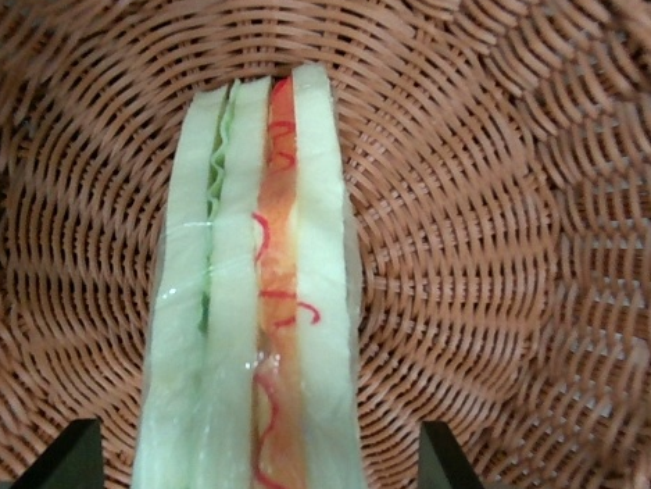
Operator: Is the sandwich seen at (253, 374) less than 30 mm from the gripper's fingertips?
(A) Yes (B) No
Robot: (B) No
